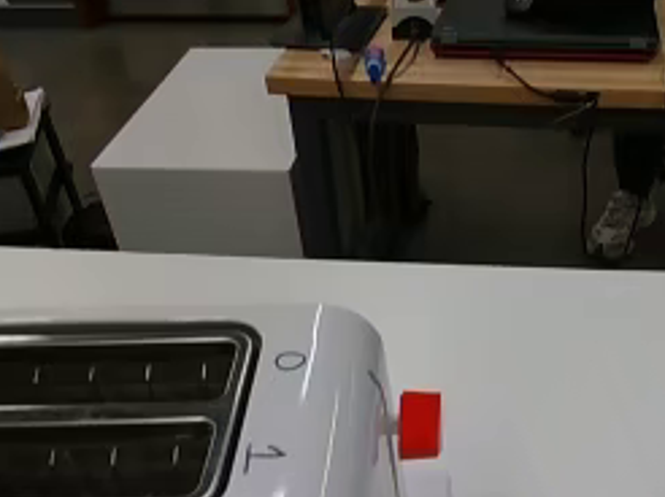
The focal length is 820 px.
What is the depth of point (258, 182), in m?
1.540
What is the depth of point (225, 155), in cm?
156.2
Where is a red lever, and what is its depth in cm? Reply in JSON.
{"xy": [420, 425], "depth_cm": 33.1}
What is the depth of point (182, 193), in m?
1.578
